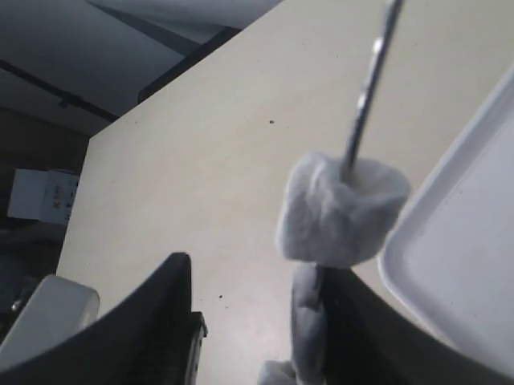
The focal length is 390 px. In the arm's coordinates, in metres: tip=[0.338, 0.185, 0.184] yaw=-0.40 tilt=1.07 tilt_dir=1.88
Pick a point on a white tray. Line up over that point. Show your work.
White tray: at (446, 260)
Spot straight below the gripper: (499, 310)
Gap right in the image ≈ -0.027 m
Gap up in the image ≈ 0.033 m
Image right, in the arm's axes = (cos(yaw), sin(yaw)) = (cos(-0.40), sin(-0.40)) = (0.921, -0.389)
Image up, in the arm's axes = (-sin(yaw), cos(yaw)) = (0.389, 0.921)
Move = gap right × image right + gap up × image up = -0.027 × (0.921, -0.389) + 0.033 × (0.389, 0.921) = (-0.012, 0.041) m
Target = tip + move = (0.338, 0.185) + (-0.012, 0.041) = (0.326, 0.226) m
Length of the move = √((-0.012)² + 0.041²) = 0.043 m
Lined up to begin with (within 0.02 m)? 0.043 ≥ 0.02, so no
